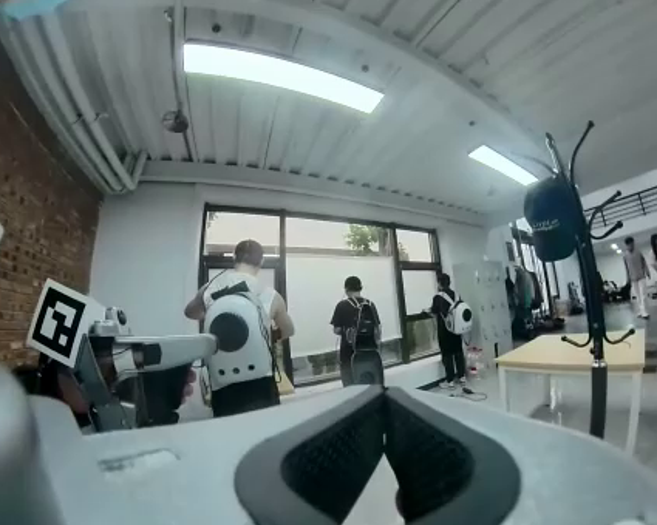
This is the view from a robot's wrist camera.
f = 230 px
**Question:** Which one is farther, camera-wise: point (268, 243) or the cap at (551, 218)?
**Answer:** point (268, 243)

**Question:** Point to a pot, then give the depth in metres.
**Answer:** Can't see any pot

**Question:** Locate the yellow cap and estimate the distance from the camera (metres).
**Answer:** Can't see any yellow cap

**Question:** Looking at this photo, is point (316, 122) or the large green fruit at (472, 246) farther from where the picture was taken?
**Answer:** Not visible

